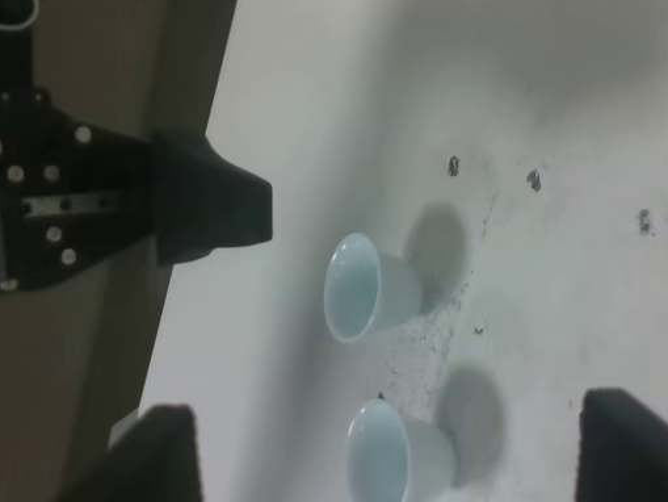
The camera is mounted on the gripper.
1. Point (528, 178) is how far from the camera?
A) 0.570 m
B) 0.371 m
B) 0.371 m
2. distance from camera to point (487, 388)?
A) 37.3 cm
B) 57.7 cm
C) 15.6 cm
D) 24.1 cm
A) 37.3 cm
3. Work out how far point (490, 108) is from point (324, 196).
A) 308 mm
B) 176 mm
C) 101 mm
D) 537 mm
B) 176 mm
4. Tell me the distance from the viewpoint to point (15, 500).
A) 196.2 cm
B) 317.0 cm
A) 196.2 cm
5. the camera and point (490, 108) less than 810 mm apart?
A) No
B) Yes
B) Yes
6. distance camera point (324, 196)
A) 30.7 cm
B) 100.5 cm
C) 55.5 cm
C) 55.5 cm
